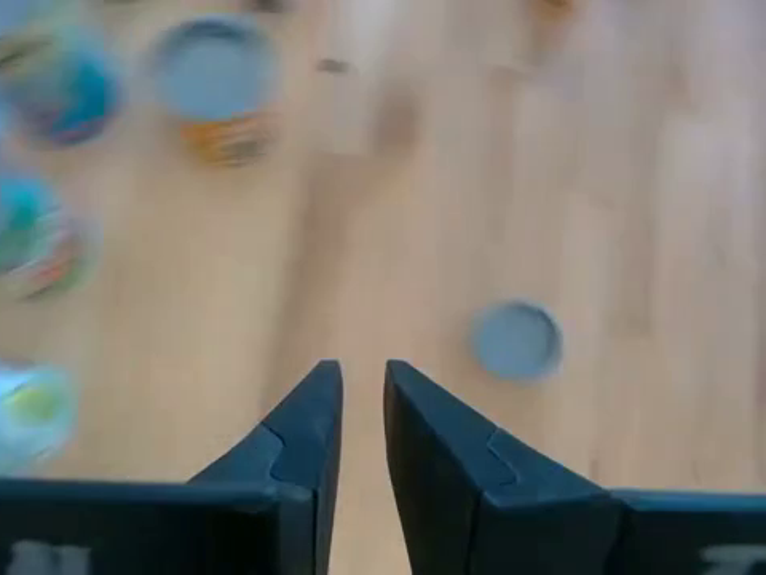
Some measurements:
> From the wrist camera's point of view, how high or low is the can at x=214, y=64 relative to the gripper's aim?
7.7cm up.
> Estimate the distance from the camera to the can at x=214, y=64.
28.4cm.
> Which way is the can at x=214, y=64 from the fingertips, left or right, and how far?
6.5cm left.
